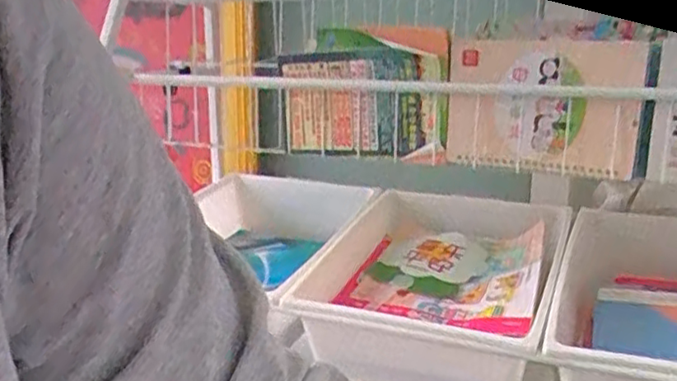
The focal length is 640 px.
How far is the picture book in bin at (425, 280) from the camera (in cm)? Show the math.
Edges: (338, 293), (530, 326)
Physical size ≈ 25.7 cm
Size in pixels = √((530 − 338)² + (326 − 293)²) = 195 px
Distance from the camera = focal length × physical size / size in pixels = 640 × 25.7 / 195 = 84.3 cm
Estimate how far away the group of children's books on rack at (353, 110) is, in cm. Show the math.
Edges: (278, 70), (449, 70)
Physical size ≈ 20.5 cm
Size in pixels = 449 − 278 = 171 px
Distance from the camera = focal length × physical size / size in pixels = 640 × 20.5 / 171 = 76.7 cm
